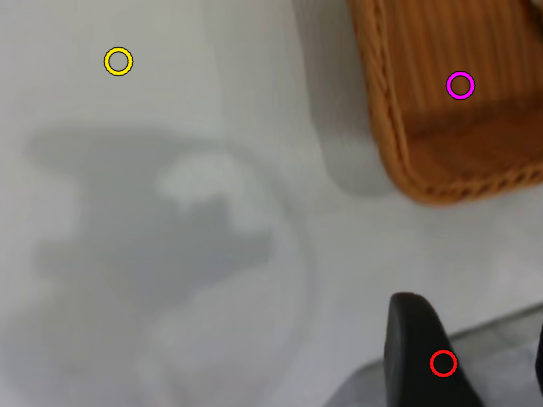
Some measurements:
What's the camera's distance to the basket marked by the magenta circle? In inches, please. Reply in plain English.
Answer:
Close to 16.3 inches.
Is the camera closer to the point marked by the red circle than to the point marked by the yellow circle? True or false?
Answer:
true
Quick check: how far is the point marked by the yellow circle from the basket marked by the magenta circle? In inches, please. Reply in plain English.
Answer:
They're about 9.7 inches apart.
